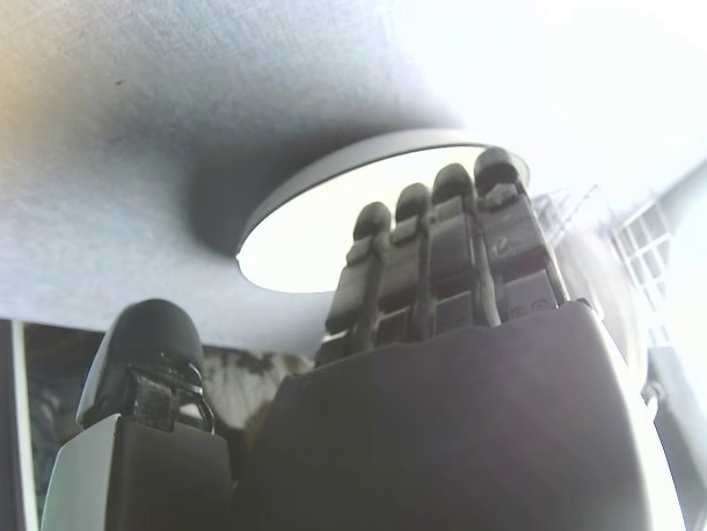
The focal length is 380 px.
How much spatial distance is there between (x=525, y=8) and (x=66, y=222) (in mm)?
228

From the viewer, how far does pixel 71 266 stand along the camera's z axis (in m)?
0.23

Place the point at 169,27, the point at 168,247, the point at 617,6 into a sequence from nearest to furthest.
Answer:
the point at 169,27 < the point at 617,6 < the point at 168,247

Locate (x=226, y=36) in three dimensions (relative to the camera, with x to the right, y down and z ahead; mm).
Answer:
(-41, -75, 129)

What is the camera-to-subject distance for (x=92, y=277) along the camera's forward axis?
24.9cm

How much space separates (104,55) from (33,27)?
1.8cm

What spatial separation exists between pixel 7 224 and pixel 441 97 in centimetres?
21.0

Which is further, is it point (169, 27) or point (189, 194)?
point (189, 194)

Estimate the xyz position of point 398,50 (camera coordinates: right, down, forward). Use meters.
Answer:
(0.018, -0.086, 0.156)

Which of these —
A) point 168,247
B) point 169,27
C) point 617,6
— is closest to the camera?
point 169,27

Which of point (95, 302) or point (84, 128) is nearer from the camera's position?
point (84, 128)

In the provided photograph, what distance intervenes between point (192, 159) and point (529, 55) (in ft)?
0.54

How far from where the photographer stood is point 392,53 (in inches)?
6.18

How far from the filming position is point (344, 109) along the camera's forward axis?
7.00 inches

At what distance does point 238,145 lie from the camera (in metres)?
0.18

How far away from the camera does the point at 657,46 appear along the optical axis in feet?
0.65

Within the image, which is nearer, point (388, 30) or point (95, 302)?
point (388, 30)

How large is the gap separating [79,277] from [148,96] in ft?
0.52

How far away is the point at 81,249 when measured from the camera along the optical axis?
0.22 meters

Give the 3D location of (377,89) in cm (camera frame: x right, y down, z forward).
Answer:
(1.1, -7.8, 17.2)

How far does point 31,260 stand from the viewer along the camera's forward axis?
211mm

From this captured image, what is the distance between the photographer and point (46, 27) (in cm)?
10.9

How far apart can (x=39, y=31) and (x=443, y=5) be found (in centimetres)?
12.8
